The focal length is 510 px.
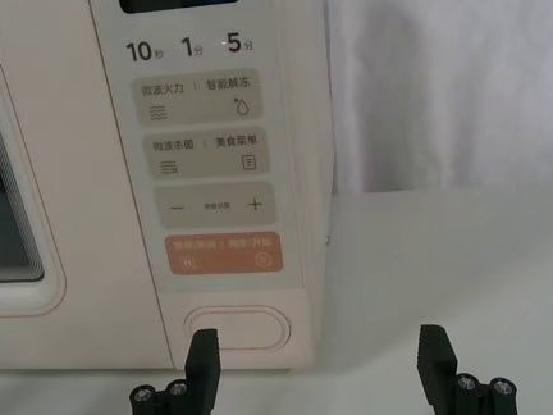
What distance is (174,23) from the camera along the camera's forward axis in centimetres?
20.9

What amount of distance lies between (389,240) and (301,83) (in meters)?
0.212

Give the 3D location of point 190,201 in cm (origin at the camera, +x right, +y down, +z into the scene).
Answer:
(-4.1, -0.3, 24.4)

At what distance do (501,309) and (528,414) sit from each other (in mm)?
85

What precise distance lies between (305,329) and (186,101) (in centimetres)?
13.4

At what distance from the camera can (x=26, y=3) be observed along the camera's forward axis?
0.214 meters

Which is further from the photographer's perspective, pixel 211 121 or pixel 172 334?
pixel 172 334

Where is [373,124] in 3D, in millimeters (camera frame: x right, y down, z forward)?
(110, -94, 567)

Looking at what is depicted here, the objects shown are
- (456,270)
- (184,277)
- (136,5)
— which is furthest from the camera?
(456,270)

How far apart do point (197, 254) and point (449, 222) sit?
0.265 metres

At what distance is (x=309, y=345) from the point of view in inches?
10.90

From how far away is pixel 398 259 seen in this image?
39.6 centimetres

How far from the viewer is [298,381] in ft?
0.964

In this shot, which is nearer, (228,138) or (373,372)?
(228,138)

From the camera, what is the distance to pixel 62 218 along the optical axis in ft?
0.852

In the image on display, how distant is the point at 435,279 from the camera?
0.366 m

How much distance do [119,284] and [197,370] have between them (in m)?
0.125

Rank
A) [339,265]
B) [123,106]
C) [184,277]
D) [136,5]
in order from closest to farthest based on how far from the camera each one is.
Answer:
[136,5]
[123,106]
[184,277]
[339,265]

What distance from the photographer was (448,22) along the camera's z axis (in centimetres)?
51.1

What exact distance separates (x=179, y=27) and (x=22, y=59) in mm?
76

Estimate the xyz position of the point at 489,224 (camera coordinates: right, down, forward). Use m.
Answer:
(0.184, 0.015, 0.430)

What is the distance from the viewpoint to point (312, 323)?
0.911 feet

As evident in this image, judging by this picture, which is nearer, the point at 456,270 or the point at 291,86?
the point at 291,86
